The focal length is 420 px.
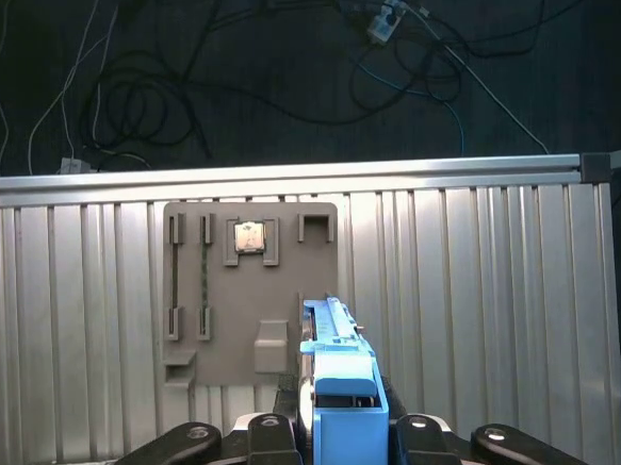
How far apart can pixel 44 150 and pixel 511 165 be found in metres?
1.373

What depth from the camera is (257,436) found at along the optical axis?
0.102 m

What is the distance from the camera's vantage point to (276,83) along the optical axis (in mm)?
1348

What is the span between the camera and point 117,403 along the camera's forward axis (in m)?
0.499

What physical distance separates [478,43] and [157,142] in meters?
1.087

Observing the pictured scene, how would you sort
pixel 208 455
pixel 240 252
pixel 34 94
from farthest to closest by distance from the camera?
pixel 34 94 > pixel 240 252 > pixel 208 455

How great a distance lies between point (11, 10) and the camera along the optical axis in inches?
52.65

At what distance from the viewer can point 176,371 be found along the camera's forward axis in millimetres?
475

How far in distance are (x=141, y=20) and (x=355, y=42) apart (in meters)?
0.694

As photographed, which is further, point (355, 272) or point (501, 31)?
point (501, 31)

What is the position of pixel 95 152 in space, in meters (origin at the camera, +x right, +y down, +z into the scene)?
(-0.687, -0.255, 1.330)

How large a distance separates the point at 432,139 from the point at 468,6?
1.480 feet

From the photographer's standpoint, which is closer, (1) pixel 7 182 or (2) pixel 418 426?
(2) pixel 418 426

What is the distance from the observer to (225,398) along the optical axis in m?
0.503

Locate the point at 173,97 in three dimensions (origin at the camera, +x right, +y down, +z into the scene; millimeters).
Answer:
(-440, -433, 1339)

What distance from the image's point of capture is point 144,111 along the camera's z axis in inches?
52.62

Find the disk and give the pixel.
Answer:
[337, 339]

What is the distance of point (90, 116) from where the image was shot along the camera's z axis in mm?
1333
